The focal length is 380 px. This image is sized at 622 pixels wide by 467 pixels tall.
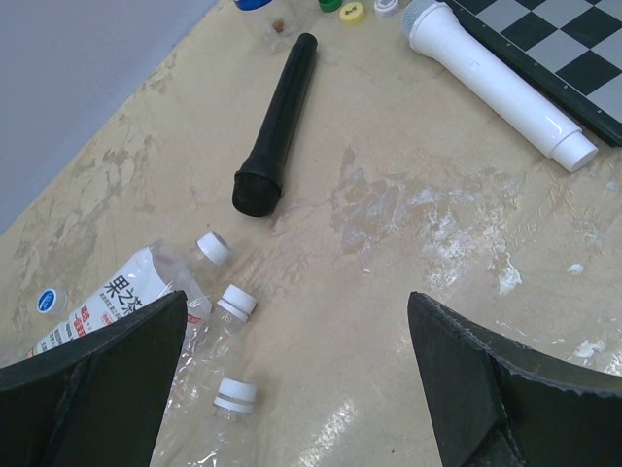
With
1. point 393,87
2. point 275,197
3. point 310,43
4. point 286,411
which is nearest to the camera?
point 286,411

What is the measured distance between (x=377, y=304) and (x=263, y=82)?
0.317 metres

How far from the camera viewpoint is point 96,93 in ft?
1.840

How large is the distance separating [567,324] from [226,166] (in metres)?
0.364

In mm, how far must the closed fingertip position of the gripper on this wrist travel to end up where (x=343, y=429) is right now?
198

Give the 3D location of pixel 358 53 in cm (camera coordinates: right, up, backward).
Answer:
(4.8, 21.5, -44.1)

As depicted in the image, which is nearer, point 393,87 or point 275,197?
point 275,197

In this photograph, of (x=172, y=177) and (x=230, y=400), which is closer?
(x=230, y=400)

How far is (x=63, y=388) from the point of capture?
74mm

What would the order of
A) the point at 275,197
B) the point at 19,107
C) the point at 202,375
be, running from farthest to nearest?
the point at 19,107, the point at 275,197, the point at 202,375

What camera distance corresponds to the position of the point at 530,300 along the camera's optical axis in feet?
0.945

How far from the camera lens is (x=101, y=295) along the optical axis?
0.332m

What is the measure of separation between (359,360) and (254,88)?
0.353 meters

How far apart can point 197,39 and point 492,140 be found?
451mm

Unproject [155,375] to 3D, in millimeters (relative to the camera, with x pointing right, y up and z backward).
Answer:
(-50, -43, -116)

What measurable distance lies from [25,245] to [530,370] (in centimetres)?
62.3

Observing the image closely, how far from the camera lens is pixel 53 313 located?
443 mm

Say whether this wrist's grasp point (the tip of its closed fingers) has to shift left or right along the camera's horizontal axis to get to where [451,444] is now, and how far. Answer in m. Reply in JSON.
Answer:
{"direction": "right", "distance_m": 0.045}

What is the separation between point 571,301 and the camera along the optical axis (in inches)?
10.97

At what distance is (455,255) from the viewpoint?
12.57 inches

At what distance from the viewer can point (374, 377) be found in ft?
0.999

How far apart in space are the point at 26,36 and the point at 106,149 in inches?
6.14

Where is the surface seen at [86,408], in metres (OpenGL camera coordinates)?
(-0.050, -0.037, -0.082)

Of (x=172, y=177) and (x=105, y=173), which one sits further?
(x=105, y=173)

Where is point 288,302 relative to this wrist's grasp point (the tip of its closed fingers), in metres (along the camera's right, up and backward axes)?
(-0.019, -0.037, -0.205)

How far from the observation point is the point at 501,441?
0.247ft

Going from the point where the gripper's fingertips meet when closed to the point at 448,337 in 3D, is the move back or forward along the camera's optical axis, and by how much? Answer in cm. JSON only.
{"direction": "back", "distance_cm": 4.5}
